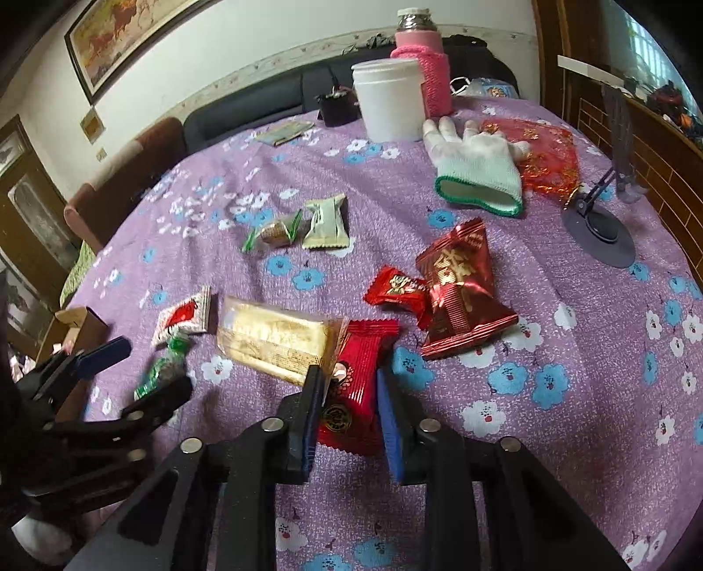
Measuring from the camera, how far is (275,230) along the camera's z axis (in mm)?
202

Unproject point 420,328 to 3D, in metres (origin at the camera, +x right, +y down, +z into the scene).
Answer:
(0.040, 0.014, 0.144)

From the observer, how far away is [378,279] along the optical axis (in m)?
0.155

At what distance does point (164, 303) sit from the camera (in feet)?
0.709

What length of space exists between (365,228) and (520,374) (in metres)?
0.147

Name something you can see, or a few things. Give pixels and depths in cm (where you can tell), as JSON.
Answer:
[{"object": "pink-sleeved bottle", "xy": [429, 66]}, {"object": "dark red bag", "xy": [462, 294], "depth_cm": 12.1}, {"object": "white tub", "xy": [389, 101], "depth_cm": 23.5}, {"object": "grey stand", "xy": [602, 233]}, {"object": "small red packet", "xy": [400, 288], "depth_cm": 14.5}, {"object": "white glove", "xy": [479, 171], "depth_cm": 18.0}]

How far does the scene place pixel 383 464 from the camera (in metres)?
0.108

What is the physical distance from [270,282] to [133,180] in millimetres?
1534

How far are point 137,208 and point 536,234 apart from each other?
697 mm

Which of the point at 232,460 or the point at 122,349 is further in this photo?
the point at 122,349

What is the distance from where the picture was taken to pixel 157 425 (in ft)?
0.345

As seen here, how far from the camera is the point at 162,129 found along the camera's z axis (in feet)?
3.748

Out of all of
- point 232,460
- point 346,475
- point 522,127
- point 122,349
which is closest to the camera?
point 232,460

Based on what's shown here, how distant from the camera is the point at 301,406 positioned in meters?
0.089

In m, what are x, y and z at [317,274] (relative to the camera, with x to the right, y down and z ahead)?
(-0.021, -0.020, 0.187)

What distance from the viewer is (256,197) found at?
27.0 centimetres

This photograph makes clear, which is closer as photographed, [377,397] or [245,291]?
[377,397]

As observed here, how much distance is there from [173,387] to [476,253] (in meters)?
0.183
